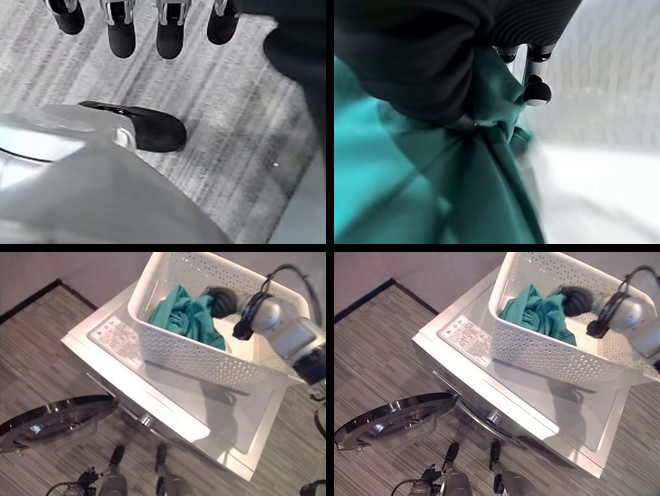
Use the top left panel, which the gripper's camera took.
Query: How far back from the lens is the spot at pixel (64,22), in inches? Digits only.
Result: 6.6
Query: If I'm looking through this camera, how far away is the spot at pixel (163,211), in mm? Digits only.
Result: 165
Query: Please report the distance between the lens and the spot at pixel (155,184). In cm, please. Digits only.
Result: 19.7
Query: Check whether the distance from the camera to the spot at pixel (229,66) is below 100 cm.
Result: Yes.
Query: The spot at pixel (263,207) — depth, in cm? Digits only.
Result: 54.3
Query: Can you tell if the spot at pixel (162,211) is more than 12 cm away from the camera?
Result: Yes.
